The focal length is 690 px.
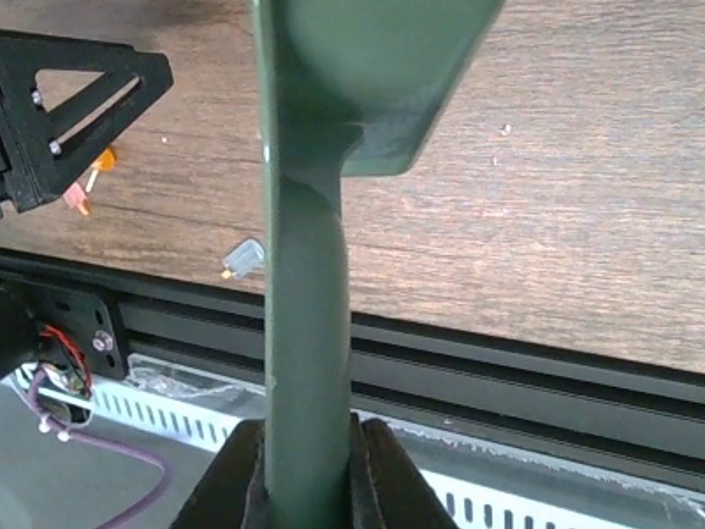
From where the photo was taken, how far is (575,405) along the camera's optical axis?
0.336 meters

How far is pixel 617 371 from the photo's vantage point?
0.320m

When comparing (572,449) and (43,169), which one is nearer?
(43,169)

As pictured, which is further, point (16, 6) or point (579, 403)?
point (16, 6)

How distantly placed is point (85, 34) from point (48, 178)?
141 mm

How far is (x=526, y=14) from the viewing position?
26.6 cm

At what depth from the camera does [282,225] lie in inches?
3.29

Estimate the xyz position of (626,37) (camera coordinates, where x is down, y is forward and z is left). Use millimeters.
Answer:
(-84, 256, -101)

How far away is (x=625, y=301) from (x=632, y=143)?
71mm

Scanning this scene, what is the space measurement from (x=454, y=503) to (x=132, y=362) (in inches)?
9.12

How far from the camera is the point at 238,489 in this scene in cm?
7.2

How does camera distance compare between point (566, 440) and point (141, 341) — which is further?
point (141, 341)

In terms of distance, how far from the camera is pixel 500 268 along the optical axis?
0.323 metres

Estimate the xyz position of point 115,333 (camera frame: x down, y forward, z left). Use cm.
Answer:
(4.6, 45.8, 16.1)

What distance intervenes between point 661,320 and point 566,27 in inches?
5.13

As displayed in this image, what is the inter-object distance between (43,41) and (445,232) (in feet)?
0.636

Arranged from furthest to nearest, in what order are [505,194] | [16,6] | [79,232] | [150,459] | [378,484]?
[150,459] > [79,232] > [16,6] > [505,194] > [378,484]

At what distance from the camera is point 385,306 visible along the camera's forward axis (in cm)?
36.2

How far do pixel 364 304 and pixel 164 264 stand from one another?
0.444 ft

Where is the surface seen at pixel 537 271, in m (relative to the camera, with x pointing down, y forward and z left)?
(0.003, 0.316, -0.082)

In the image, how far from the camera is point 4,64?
0.241 m

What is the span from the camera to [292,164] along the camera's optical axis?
0.087 metres

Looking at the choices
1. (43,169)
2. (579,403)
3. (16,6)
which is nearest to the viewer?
(43,169)
